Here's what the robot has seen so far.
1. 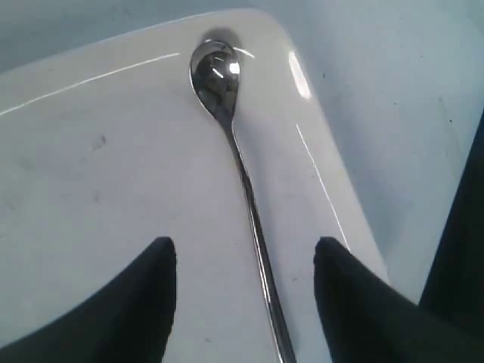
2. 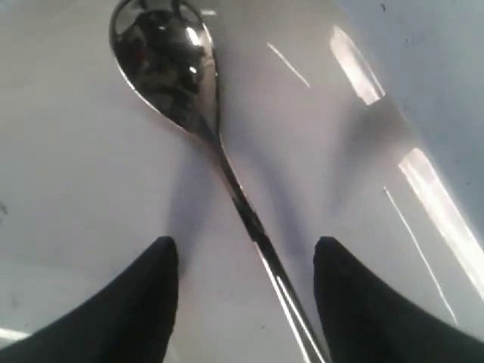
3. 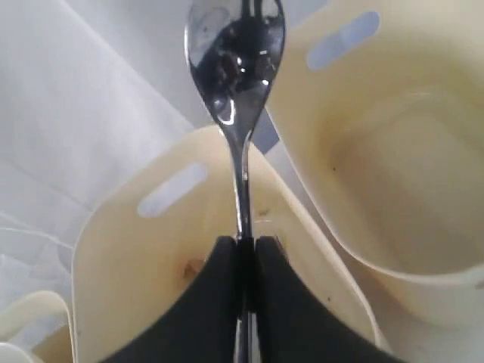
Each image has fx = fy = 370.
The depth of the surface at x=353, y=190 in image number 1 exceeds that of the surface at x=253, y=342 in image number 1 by 3.4 centimetres.
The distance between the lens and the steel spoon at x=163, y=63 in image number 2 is 11.2 centimetres.
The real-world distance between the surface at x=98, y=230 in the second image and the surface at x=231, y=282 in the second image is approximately 4.8 centimetres.
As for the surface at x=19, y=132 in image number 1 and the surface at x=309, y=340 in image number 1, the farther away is the surface at x=309, y=340 in image number 1.
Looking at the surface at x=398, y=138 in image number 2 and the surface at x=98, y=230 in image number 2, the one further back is the surface at x=398, y=138 in image number 2.
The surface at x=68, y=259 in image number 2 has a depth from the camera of 12.0 centimetres.
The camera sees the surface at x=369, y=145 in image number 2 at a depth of 13.9 centimetres.
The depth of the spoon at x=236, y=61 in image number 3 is 10.5 centimetres.
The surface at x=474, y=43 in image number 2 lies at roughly 14.9 centimetres from the camera.
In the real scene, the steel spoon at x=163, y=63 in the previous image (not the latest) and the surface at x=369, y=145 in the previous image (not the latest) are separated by 8.0 centimetres, point to point.
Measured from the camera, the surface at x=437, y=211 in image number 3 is 33.5 centimetres away.
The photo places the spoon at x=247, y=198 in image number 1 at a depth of 22.2 centimetres.
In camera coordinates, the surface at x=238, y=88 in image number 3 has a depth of 10.6 centimetres.
